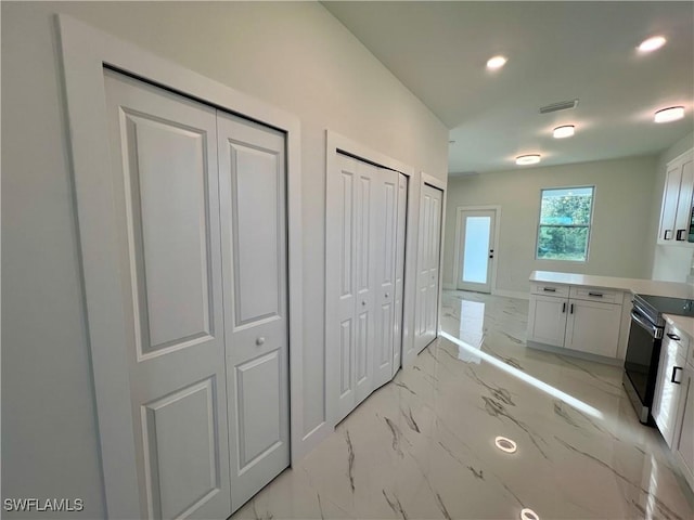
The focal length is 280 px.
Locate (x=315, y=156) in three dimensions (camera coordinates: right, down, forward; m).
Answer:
(-0.19, -0.61, 1.66)

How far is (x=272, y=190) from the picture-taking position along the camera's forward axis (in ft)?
4.77

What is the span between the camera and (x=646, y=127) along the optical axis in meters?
3.44

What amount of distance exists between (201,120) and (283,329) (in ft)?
3.56

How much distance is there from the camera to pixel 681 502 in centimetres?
153

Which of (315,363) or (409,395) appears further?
(409,395)

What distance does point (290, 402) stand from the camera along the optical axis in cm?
168

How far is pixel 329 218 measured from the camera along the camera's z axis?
1.77 m

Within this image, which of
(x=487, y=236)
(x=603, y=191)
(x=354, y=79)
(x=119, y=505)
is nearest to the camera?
(x=119, y=505)

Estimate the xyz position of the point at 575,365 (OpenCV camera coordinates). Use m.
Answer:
(2.51, 1.16, 3.12)

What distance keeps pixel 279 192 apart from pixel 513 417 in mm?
2411

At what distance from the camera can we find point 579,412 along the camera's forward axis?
2.31 meters

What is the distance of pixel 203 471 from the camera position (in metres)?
1.30

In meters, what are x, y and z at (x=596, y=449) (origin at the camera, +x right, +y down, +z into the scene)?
(1.69, 1.28, 1.92)

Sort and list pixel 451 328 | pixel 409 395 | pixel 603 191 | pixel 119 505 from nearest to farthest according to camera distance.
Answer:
1. pixel 119 505
2. pixel 409 395
3. pixel 451 328
4. pixel 603 191

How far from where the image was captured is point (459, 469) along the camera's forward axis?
5.67 feet

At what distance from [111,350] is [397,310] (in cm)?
222

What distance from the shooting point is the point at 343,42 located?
181cm

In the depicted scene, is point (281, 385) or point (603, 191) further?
point (603, 191)

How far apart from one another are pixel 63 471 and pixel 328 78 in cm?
211

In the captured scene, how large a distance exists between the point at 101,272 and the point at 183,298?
1.00 ft

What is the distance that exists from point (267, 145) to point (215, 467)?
158cm

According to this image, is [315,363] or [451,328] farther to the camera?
[451,328]
